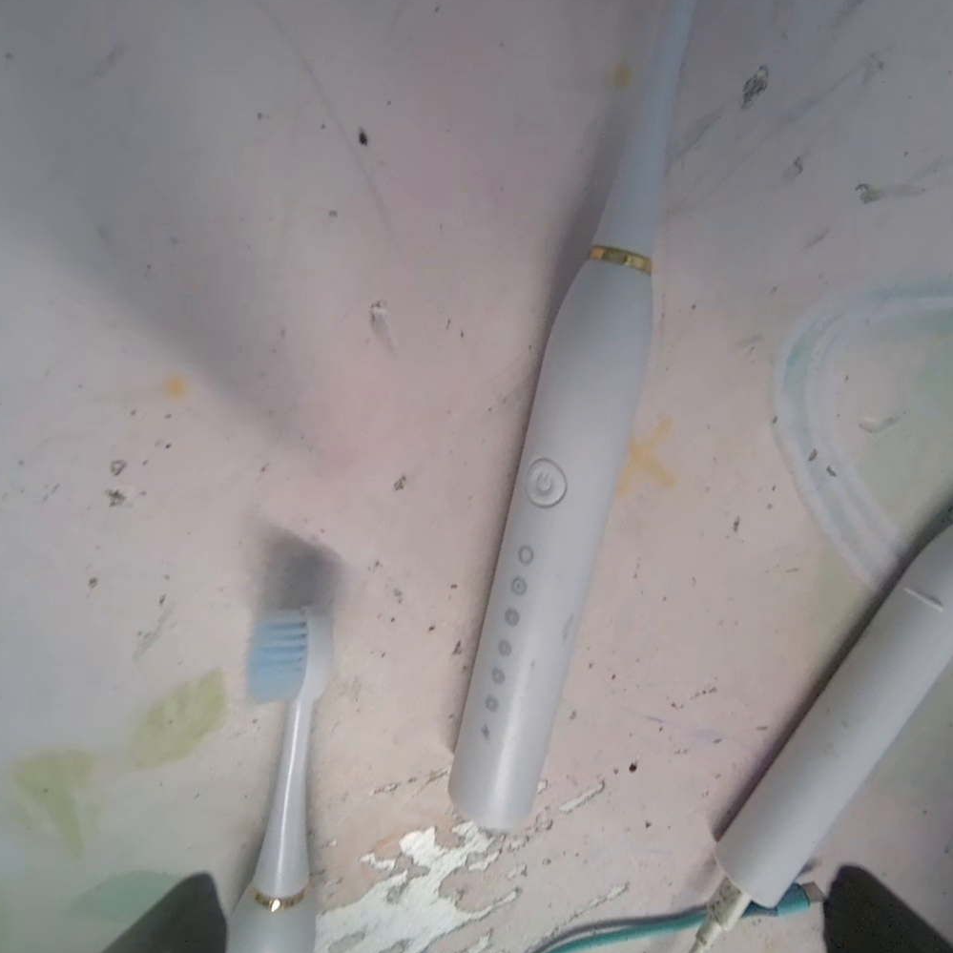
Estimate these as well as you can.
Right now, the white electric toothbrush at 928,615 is 6.4 inches from the gripper tips.
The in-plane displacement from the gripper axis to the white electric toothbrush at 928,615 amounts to 4.9 inches to the right and 1.1 inches down.
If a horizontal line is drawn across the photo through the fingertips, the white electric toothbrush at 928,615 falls above it.
